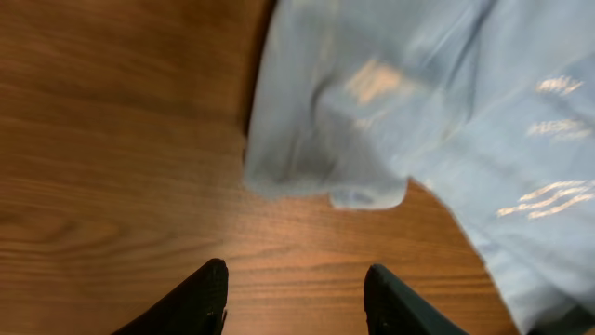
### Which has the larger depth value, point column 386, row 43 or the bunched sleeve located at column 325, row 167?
bunched sleeve located at column 325, row 167

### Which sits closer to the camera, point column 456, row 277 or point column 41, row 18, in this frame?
point column 41, row 18

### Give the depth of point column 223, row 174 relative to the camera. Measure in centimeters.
18.3

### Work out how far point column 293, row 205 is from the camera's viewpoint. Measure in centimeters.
19.8

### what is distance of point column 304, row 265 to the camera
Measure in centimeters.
22.5

